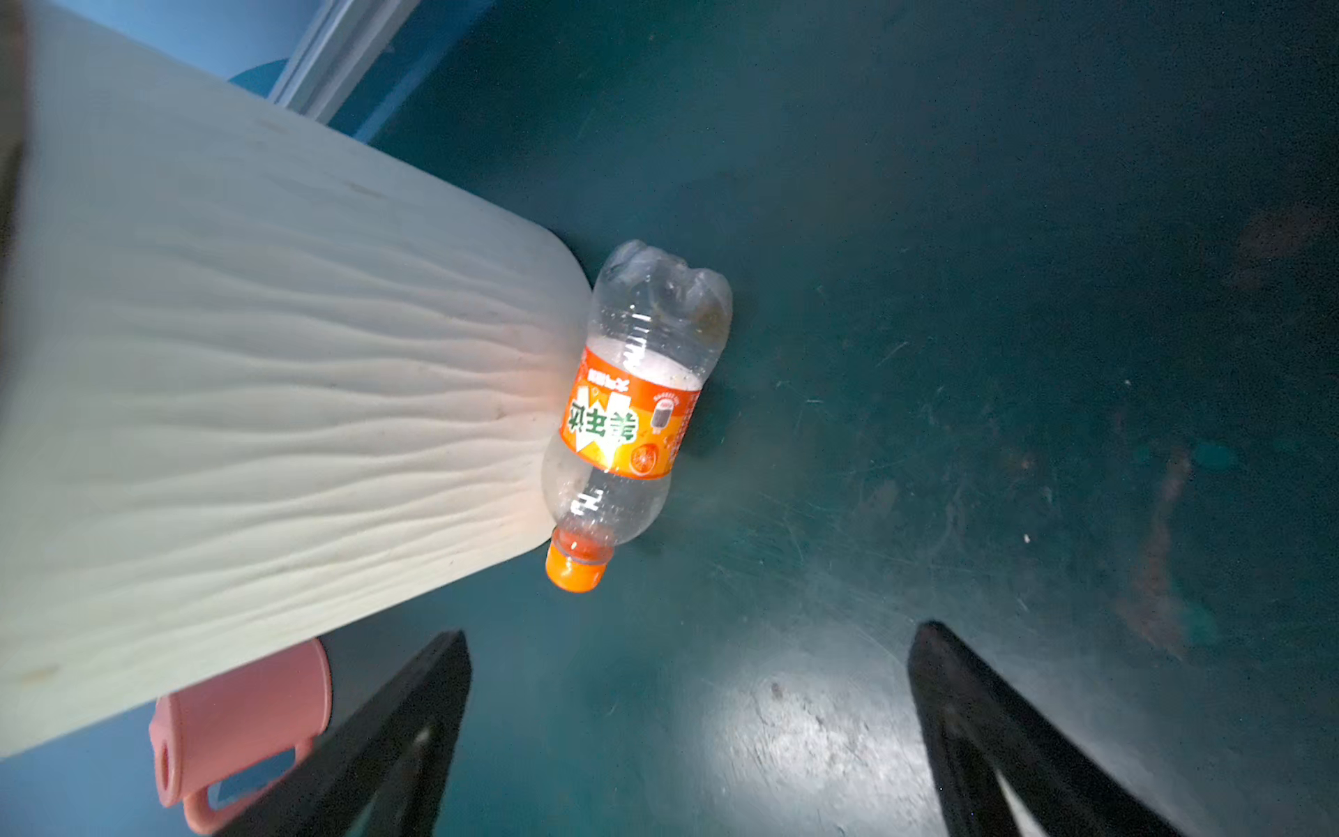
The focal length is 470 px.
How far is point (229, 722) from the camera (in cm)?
43.3
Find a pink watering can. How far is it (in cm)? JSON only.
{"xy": [253, 713], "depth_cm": 44.6}
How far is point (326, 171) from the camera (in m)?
0.180
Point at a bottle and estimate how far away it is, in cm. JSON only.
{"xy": [657, 329], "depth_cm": 18.8}
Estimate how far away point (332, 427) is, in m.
0.155
